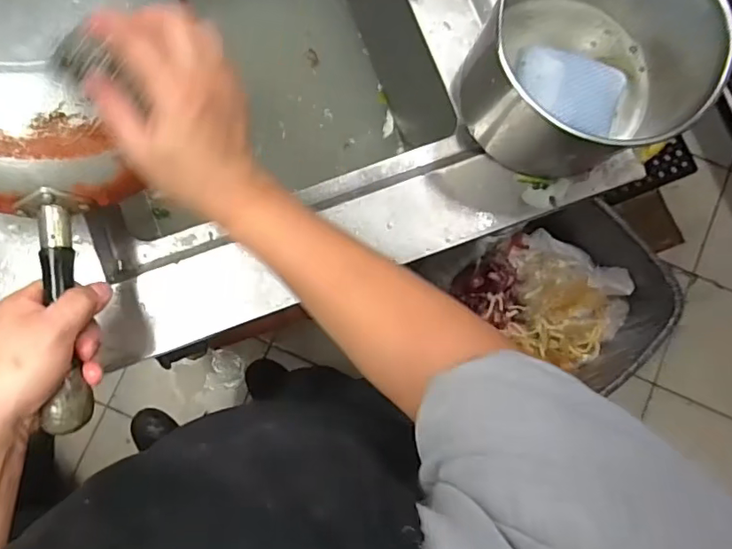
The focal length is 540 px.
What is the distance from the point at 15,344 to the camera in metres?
0.34

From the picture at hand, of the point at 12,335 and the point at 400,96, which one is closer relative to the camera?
the point at 12,335

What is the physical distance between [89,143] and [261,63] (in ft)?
1.46

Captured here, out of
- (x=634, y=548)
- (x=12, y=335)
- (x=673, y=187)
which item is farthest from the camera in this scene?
(x=673, y=187)

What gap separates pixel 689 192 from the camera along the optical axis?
57.95 inches

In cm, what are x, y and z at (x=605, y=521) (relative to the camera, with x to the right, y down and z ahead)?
(7.8, 8.2, 19.1)

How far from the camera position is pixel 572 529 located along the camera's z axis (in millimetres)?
192

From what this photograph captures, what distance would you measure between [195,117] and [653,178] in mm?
1458

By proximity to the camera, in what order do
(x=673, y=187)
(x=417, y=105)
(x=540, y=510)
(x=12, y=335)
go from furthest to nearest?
(x=673, y=187), (x=417, y=105), (x=12, y=335), (x=540, y=510)

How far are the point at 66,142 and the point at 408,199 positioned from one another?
12.35 inches

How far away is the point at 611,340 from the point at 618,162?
20.31 inches

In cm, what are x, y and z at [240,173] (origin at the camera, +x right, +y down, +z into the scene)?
(-8.9, -7.1, 36.7)

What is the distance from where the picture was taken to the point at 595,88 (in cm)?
53.8

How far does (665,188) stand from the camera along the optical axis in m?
1.50

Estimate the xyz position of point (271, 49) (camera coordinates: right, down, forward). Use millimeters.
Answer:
(-139, -323, 763)

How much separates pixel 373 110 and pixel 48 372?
566 millimetres

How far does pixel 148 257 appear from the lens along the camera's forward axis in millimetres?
505

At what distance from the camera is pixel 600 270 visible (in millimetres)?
1017

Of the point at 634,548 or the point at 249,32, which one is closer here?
the point at 634,548

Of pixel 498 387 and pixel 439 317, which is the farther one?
pixel 439 317

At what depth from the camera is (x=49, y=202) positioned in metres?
0.38

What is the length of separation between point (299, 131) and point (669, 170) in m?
1.14

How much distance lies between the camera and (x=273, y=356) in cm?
130.9
